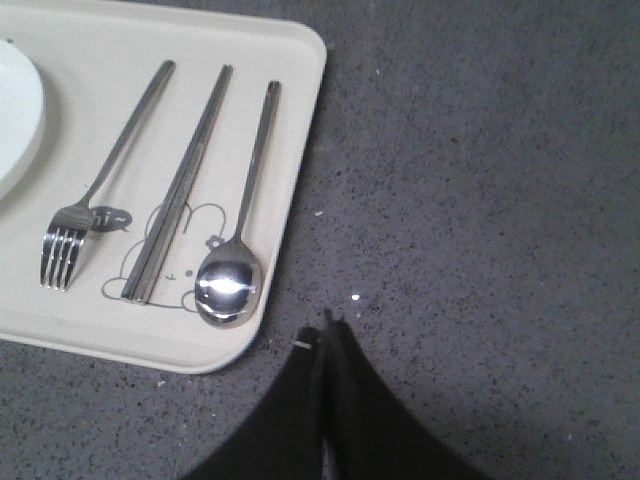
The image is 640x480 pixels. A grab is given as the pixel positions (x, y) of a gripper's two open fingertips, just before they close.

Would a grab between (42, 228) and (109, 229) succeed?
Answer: Yes

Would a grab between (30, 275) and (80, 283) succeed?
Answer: No

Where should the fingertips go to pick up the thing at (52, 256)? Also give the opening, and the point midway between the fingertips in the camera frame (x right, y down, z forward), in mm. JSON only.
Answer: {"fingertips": [[47, 215], [113, 234]], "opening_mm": 45, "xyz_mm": [-144, -2, 302]}

